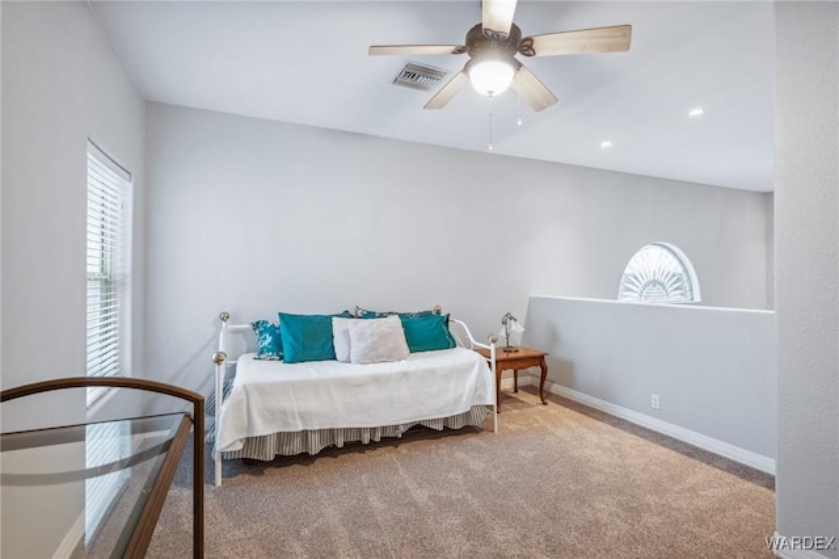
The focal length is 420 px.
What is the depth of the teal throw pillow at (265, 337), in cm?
343.2
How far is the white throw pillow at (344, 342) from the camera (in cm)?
340.8
